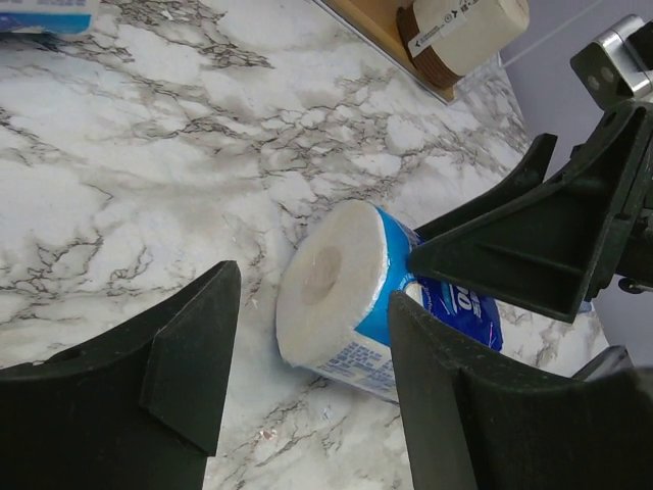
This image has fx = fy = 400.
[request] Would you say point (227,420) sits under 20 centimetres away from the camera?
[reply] No.
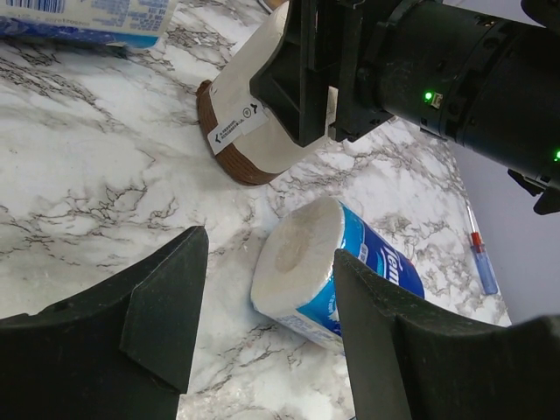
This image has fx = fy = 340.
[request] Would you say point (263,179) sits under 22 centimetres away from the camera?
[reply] No.
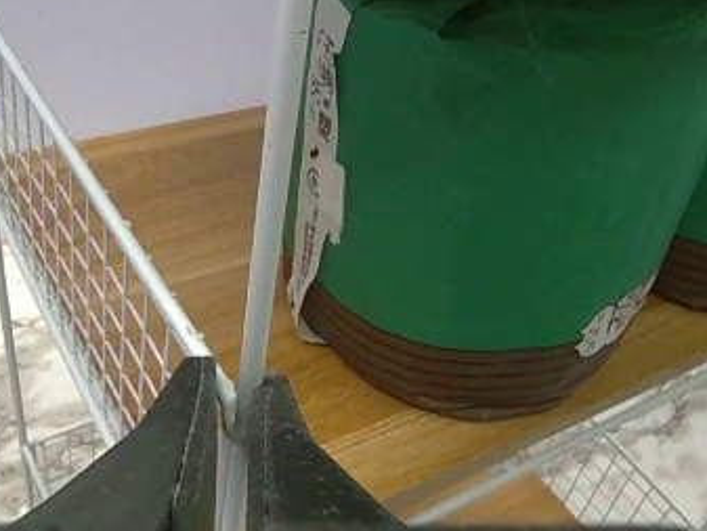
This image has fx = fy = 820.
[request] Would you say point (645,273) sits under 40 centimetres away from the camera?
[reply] Yes.
